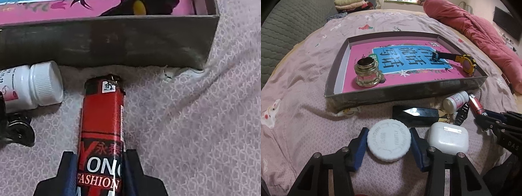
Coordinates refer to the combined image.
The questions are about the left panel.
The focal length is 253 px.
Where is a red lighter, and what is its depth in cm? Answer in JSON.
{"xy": [101, 151], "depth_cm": 11.2}
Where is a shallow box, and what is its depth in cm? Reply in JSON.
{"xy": [45, 47], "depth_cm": 14.0}
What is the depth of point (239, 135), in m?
0.113
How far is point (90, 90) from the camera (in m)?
0.134
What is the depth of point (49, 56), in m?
0.147
